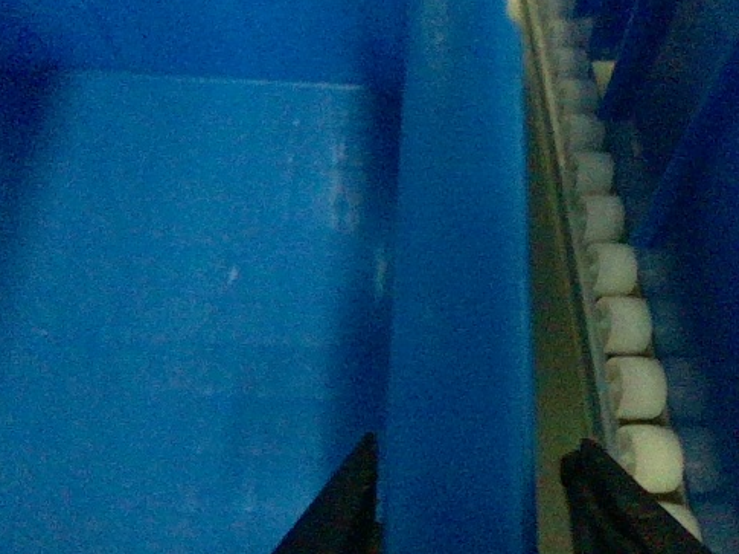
Can you tell how far pixel x=343, y=378 is from the camera, in cm? A rough figure will do. Digits only. -> 23
Estimate the extra distance from the camera to pixel x=37, y=128 compared with pixel x=421, y=5. Answer in cm. A rough figure will do. Digits only. -> 18
Tell me which of pixel x=299, y=334 and pixel x=611, y=289 sits nearer to the lens. -> pixel x=299, y=334
Pixel x=587, y=168 is how far from the camera, in cm? A rough figure will do. Digits only. -> 38
I'd like the distance from the camera to pixel x=596, y=375. Answer in cm. A rough figure will do. Digits only. -> 26
